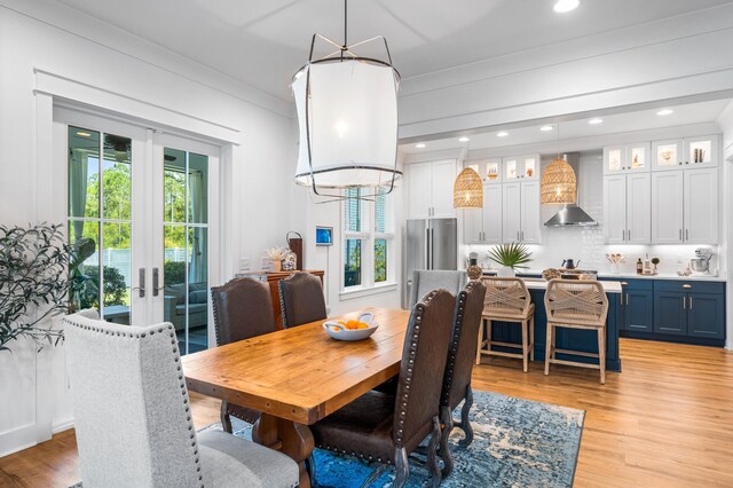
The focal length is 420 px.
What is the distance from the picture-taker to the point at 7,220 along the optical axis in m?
2.55

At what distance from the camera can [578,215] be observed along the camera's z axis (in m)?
6.07

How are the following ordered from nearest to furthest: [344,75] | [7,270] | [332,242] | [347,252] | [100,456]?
1. [100,456]
2. [344,75]
3. [7,270]
4. [332,242]
5. [347,252]

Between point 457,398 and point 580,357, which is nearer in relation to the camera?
point 457,398

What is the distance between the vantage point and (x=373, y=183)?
247cm

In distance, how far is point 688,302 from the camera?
17.2 feet

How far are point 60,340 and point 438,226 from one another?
193 inches

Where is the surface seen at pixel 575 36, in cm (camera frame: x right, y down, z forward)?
(158, -157, 318)

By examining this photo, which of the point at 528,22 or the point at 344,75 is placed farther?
the point at 528,22

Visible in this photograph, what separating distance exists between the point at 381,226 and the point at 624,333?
366 centimetres

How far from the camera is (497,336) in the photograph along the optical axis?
15.4ft

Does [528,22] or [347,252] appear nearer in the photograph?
[528,22]

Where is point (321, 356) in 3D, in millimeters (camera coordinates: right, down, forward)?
(-218, 544, 2037)

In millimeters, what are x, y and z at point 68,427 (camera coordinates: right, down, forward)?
(-2042, 1258, 2889)

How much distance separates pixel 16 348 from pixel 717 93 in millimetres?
4872

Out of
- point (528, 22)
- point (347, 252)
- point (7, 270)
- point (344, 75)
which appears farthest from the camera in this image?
point (347, 252)

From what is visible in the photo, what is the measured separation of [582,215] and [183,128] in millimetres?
5295

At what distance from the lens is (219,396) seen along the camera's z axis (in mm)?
1631

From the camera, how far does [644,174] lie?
226 inches

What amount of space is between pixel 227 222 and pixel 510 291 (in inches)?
112

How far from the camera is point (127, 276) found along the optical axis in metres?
3.31

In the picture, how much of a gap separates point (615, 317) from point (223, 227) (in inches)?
154

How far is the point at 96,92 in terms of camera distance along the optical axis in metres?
2.97
